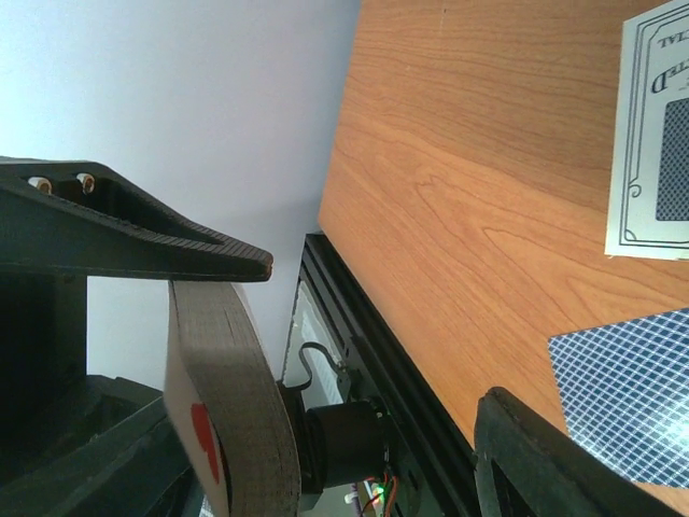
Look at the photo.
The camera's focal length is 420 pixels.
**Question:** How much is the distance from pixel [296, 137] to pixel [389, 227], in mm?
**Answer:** 222 millimeters

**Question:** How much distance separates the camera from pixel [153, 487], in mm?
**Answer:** Around 67 millimeters.

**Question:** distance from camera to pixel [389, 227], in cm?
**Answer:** About 36.3 centimeters.

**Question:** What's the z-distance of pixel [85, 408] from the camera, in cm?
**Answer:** I'd estimate 15.0 centimeters.

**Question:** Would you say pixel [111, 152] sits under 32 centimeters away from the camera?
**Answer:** no

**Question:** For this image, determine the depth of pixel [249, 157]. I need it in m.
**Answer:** Looks like 0.514 meters.

